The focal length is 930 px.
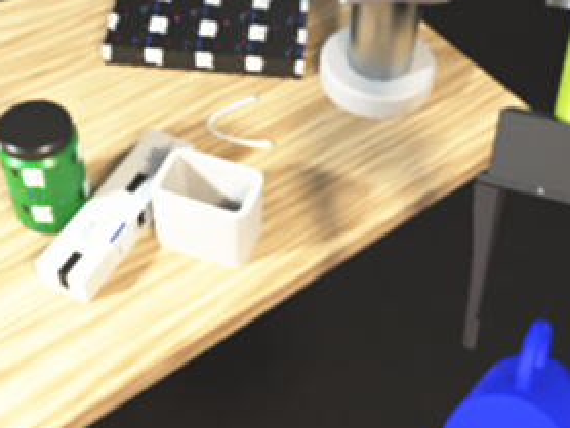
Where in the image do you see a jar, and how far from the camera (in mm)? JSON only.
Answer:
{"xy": [42, 164], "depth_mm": 851}

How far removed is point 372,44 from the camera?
0.994 meters

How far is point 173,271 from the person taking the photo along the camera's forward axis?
91.1cm

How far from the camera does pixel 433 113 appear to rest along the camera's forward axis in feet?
3.459

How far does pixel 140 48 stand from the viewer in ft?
3.476

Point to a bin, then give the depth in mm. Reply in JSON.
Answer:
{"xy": [204, 222], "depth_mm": 873}

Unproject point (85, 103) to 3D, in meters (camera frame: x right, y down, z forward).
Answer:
(-0.218, -0.123, 1.044)

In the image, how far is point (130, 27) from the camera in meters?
1.079

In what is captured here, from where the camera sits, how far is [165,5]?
110.6cm

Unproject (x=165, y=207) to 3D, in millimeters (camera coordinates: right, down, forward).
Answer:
(-110, -6, 877)

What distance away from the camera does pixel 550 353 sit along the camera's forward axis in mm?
1819

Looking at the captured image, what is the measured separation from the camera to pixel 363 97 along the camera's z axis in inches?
40.20
